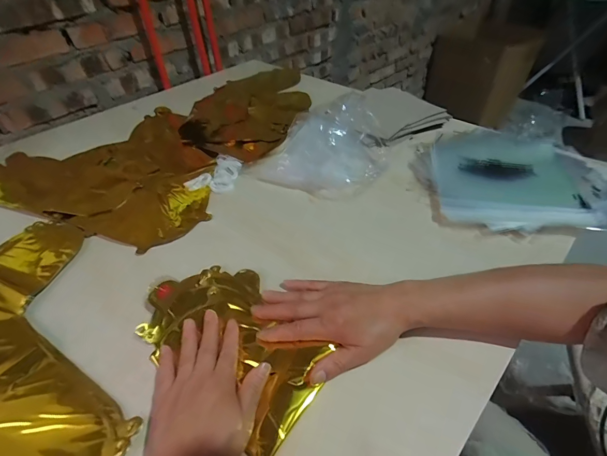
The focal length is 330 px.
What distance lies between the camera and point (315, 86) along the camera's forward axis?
94.6 centimetres

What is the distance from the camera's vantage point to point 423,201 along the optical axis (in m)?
0.523

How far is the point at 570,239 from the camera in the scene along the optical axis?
17.56 inches

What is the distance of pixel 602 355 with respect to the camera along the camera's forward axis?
1.006 ft

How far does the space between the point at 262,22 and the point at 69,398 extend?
122.6 cm

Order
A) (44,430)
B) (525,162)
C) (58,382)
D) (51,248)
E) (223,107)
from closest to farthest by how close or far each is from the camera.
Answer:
(44,430), (58,382), (51,248), (525,162), (223,107)

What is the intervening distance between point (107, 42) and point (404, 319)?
0.996 m

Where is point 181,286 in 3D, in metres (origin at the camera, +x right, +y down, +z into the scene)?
(-0.152, 0.073, 0.408)

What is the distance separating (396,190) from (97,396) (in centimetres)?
48.4

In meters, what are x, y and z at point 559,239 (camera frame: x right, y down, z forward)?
(0.351, 0.015, 0.447)

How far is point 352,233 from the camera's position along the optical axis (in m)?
0.488

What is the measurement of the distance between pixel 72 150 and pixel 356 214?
2.322 ft

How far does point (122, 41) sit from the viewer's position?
87.8 centimetres

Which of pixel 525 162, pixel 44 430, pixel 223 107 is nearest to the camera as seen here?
pixel 44 430

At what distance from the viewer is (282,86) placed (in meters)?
0.918

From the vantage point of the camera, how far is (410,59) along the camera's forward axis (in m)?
1.903

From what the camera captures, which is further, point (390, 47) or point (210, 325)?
point (390, 47)

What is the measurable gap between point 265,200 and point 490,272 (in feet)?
1.130

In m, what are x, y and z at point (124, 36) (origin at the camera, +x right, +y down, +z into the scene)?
(-0.480, -0.513, 0.876)

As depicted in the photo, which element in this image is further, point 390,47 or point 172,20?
point 390,47

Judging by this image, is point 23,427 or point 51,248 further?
point 51,248

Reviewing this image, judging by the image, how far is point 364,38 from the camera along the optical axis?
5.176 ft

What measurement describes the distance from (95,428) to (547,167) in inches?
27.92
